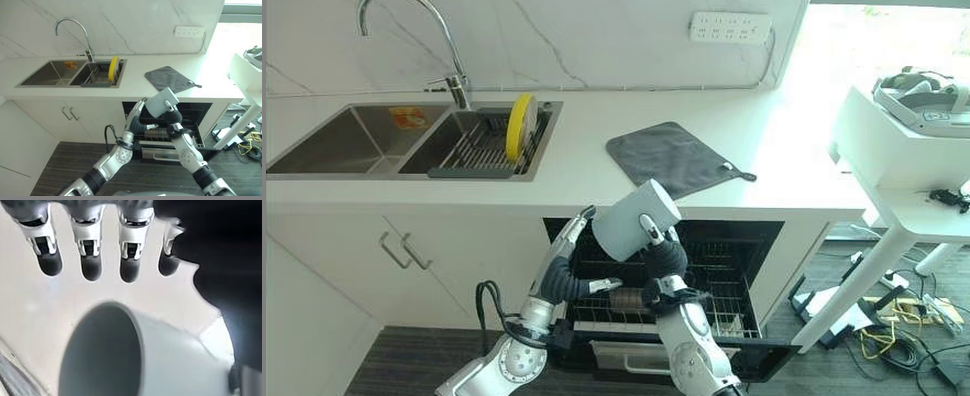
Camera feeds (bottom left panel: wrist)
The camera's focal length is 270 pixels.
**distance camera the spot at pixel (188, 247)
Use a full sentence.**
The distance between the lens and the spot at pixel (188, 247) is 71 mm.

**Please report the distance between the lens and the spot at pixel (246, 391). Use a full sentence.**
The estimated depth of the spot at pixel (246, 391) from the camera is 85 mm.

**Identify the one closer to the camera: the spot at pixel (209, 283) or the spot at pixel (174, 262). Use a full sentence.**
Between the spot at pixel (174, 262) and the spot at pixel (209, 283), the nearer to the camera turns out to be the spot at pixel (209, 283).

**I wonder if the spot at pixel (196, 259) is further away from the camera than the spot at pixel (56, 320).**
no

